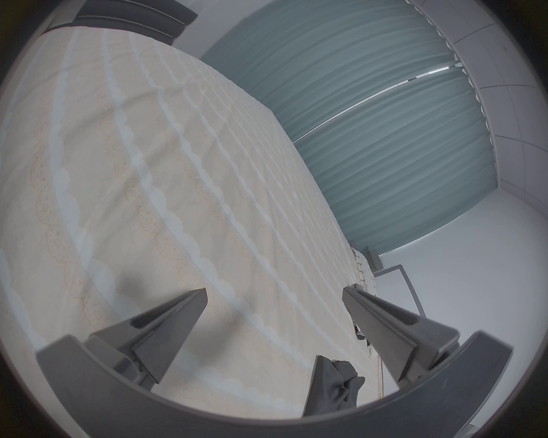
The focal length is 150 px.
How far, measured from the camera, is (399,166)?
3.834ft

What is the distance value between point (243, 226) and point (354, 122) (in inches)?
60.77

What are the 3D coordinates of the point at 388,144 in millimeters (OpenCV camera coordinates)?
(1119, -729, 1122)

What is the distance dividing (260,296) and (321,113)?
157.8 centimetres

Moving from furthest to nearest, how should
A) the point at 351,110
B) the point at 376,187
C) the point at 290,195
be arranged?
the point at 376,187 > the point at 351,110 > the point at 290,195

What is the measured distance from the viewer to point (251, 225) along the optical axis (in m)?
0.222

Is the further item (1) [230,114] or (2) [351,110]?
(2) [351,110]

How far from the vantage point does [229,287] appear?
146 mm

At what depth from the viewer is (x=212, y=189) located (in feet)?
0.610

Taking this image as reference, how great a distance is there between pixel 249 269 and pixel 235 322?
0.223 feet

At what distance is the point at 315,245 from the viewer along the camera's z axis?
43.7 cm

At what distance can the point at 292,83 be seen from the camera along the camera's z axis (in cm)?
111.9

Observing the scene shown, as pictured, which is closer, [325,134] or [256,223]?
[256,223]

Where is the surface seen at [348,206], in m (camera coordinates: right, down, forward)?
(0.821, -0.146, 1.530)

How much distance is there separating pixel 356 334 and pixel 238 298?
2.008ft

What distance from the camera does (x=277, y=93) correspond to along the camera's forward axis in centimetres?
120.3

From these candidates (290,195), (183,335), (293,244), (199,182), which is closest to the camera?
(183,335)

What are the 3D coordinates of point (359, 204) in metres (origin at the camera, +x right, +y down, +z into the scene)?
(0.940, -0.166, 1.483)

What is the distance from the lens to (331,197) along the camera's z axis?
5.056ft

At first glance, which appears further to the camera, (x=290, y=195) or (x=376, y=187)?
(x=376, y=187)

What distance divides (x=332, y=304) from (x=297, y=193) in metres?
0.371

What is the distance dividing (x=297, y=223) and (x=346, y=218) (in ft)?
4.715

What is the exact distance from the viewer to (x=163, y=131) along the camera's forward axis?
0.145 meters
